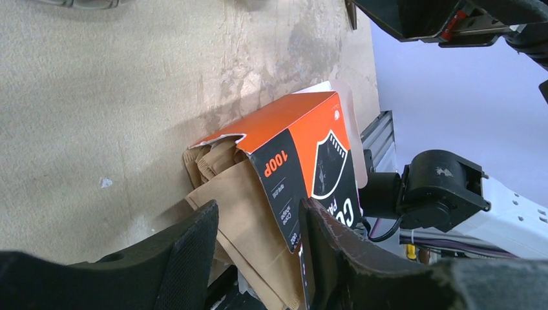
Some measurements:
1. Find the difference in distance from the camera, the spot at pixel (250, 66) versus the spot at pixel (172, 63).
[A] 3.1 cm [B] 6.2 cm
B
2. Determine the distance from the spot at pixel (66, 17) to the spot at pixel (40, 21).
1.1 cm.
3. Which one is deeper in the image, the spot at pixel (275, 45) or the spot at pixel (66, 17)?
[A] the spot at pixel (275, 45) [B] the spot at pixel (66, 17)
A
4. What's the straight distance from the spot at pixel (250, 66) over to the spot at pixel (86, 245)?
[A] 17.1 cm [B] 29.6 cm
A
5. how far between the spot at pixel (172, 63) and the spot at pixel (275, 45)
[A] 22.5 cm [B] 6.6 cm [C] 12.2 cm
C
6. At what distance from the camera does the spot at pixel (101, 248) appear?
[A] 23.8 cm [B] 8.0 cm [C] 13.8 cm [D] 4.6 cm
C
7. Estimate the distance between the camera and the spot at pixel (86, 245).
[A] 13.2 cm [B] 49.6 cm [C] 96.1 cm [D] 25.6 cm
A
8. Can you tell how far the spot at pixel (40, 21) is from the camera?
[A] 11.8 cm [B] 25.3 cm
A
